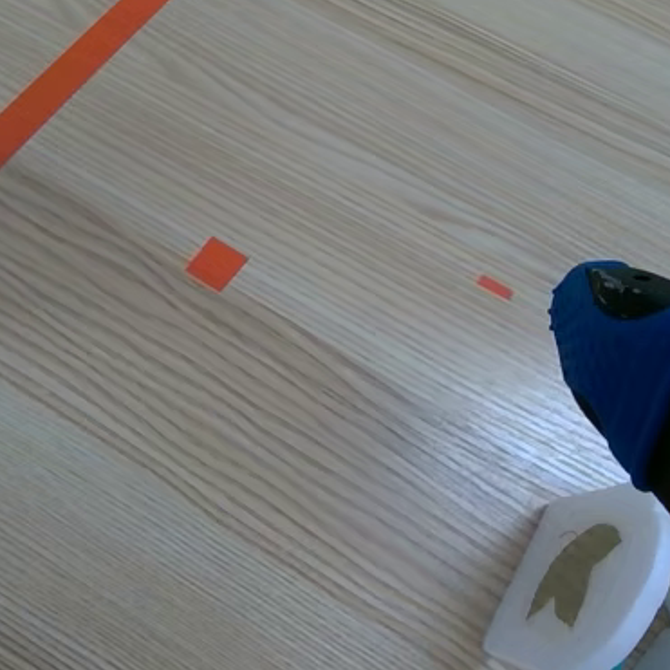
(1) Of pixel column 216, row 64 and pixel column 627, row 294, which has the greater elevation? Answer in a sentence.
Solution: Of pixel column 216, row 64 and pixel column 627, row 294, pixel column 627, row 294 is higher.
